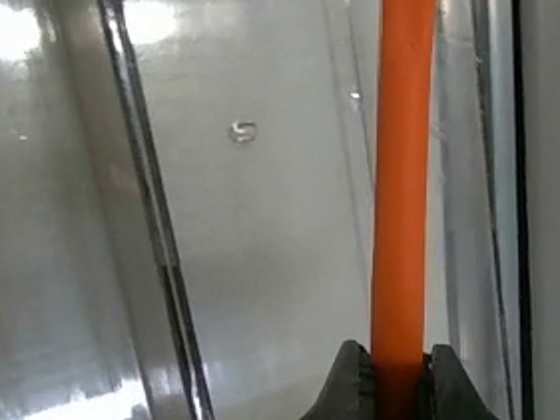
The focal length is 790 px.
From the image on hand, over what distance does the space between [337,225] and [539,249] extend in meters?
0.112

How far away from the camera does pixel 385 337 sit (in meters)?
0.118

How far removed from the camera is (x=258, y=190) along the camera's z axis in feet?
0.715

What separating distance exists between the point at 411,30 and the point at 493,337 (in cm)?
17.8

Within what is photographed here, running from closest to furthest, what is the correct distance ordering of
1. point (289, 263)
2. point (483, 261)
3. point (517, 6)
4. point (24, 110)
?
point (24, 110) → point (289, 263) → point (483, 261) → point (517, 6)

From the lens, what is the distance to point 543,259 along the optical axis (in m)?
0.299

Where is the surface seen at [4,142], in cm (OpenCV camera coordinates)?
(-6.3, -1.5, 19.4)

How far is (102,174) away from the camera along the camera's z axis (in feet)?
0.664

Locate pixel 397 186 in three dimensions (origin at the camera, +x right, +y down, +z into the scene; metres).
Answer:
(0.017, -0.003, 0.114)

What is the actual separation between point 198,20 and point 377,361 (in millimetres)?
115

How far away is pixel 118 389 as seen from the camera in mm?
215

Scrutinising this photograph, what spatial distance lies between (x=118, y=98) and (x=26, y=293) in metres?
0.053

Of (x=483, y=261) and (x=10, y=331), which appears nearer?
(x=10, y=331)

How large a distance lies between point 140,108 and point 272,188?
41 mm

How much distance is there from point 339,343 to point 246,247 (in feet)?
0.143

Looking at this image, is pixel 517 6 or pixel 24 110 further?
pixel 517 6

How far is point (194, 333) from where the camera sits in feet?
0.716

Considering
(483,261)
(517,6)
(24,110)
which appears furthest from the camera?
(517,6)

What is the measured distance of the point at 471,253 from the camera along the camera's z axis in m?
0.250

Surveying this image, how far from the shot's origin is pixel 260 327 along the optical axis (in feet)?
0.739

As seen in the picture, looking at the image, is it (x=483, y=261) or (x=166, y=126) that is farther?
(x=483, y=261)

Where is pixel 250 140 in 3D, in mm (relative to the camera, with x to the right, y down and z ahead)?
(-7, -18, 215)

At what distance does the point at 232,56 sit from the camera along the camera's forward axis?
0.209m
